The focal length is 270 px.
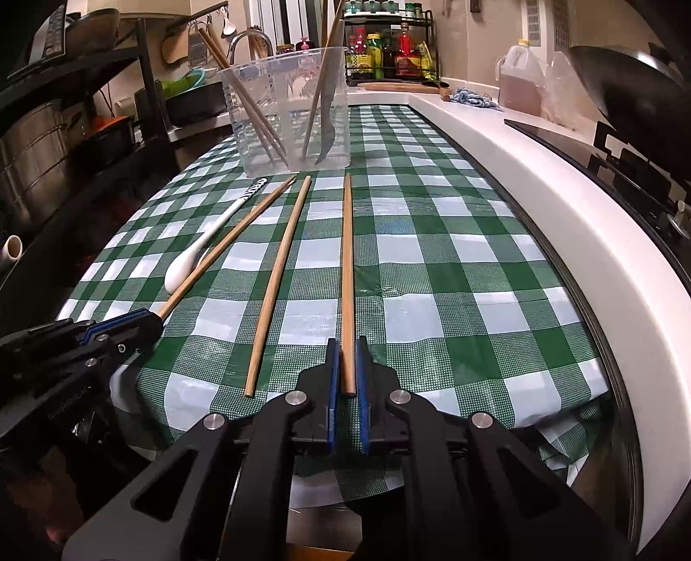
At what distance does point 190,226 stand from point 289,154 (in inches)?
5.84

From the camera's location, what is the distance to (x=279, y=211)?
9.33 inches

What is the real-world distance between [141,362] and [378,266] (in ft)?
0.556

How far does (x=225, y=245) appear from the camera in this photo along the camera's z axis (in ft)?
0.661

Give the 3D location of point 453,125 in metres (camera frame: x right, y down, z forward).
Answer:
(0.163, -0.237, 0.325)

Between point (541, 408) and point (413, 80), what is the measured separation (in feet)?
3.990

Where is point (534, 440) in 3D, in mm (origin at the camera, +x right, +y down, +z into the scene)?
(89, 74, 84)

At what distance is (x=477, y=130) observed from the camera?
25.3 cm

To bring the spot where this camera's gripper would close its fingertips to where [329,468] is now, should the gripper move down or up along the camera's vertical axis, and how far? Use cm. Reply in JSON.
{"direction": "down", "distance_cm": 4.2}

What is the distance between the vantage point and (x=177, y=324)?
0.148 m

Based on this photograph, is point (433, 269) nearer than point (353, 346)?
No

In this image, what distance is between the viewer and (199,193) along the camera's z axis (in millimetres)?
301

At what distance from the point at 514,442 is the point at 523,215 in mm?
212

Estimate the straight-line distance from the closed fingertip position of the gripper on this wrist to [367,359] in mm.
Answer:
27

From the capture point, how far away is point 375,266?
0.572ft

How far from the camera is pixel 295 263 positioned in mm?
184

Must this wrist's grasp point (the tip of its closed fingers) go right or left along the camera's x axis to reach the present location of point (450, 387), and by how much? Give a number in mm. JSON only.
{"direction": "right", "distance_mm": 48}

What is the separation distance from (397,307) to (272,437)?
10.6cm

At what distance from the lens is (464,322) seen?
137mm

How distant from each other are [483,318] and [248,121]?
32.0cm

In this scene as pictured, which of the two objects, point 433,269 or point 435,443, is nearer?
point 435,443

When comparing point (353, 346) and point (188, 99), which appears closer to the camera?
point (353, 346)

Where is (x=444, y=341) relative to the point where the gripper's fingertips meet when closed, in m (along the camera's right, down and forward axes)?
(0.051, -0.006, 0.001)

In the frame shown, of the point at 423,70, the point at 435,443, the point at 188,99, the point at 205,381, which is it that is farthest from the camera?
the point at 423,70

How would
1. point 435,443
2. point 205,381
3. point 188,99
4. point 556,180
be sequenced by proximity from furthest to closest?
point 188,99 → point 556,180 → point 205,381 → point 435,443

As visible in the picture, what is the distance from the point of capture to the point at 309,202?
0.245 m

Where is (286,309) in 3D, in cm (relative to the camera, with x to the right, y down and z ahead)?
(-3.5, 1.6, 15.5)
